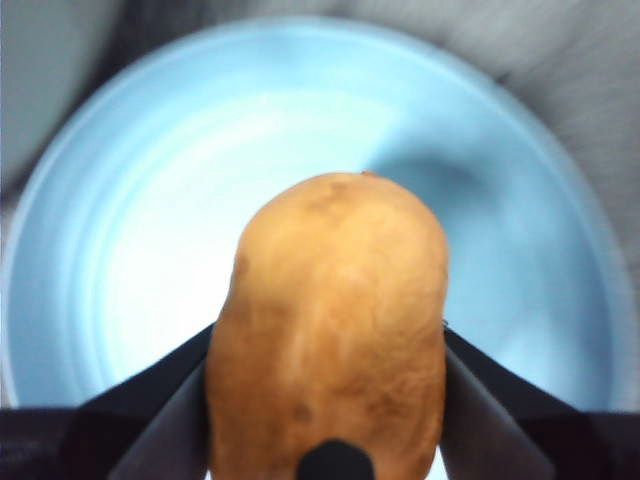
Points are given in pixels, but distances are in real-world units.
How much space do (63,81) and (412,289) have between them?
12.3cm

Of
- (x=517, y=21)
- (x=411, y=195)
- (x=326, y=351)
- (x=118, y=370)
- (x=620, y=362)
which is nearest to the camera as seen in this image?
(x=326, y=351)

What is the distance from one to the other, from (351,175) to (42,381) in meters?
0.138

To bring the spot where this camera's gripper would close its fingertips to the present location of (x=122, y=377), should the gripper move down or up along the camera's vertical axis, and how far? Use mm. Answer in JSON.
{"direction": "down", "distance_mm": 27}

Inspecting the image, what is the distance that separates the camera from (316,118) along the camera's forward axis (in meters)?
0.157

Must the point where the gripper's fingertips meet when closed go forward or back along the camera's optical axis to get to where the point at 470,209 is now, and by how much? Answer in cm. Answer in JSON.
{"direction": "forward", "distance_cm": 1.9}

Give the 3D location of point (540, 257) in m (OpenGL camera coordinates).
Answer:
(0.069, -0.006, -0.148)

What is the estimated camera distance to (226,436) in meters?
0.085

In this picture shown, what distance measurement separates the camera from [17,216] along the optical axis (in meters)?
0.150

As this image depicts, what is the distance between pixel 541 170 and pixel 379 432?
3.73 inches

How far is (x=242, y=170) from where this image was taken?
16.4cm

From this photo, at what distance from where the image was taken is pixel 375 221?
0.090m

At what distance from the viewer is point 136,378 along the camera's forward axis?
90 mm

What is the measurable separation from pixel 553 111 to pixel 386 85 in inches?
2.26

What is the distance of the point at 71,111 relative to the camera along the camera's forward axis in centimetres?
15.4

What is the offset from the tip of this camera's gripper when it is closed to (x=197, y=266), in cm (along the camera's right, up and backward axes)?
(-4.9, 1.5, -3.5)

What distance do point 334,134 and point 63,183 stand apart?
0.093 m

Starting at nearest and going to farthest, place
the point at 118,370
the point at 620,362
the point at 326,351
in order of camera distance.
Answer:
1. the point at 326,351
2. the point at 620,362
3. the point at 118,370

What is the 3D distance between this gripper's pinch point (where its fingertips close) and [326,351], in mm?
55

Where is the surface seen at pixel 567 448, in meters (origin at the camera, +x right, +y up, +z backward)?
(0.034, -0.030, -0.065)

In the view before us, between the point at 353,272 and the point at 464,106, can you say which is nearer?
the point at 353,272

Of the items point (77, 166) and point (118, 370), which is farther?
point (118, 370)

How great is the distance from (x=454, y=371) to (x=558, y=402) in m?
0.022

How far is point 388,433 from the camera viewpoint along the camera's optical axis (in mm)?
82

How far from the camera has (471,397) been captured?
0.094 m

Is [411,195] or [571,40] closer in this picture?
[411,195]

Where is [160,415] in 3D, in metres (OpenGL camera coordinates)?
(-0.030, -0.031, -0.080)
